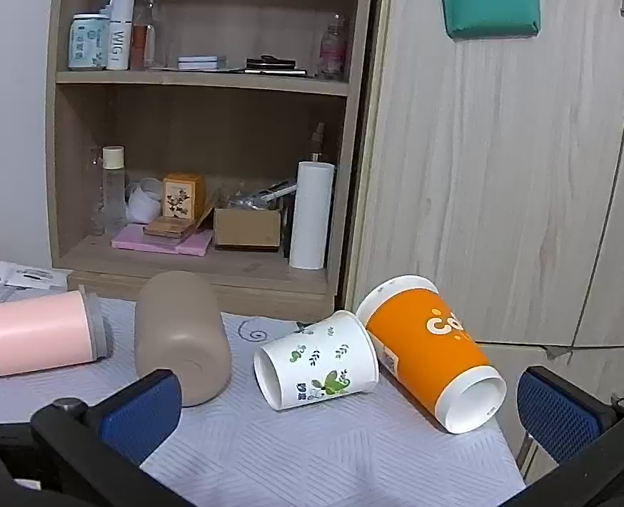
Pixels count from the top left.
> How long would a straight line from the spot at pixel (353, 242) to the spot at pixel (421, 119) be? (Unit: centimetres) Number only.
20.8
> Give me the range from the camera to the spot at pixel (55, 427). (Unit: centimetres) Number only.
7.9
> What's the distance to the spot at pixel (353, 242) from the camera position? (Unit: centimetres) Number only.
79.1
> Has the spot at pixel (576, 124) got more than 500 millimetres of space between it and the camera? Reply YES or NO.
YES
